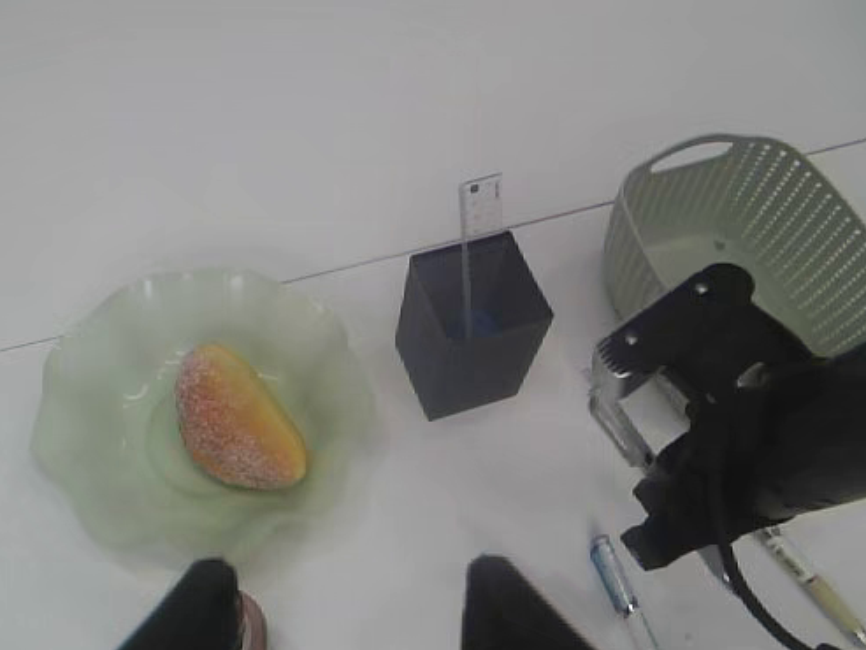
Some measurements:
[request] Need the bread at x=238, y=434's length. I need it in cm.
[reply] 10.6 cm.
[request] Does the plate at x=109, y=447 surpass 42 cm in width?
[reply] No.
[request] Let's figure out how wide the bread at x=238, y=434 is. I need it in cm.
[reply] 6.8 cm.
